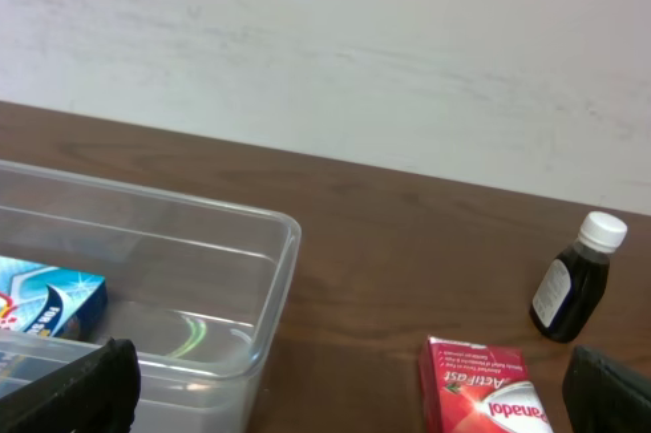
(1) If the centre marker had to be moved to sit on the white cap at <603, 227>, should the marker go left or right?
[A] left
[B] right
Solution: [B]
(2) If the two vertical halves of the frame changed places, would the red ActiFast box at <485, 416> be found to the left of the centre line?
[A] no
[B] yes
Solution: [B]
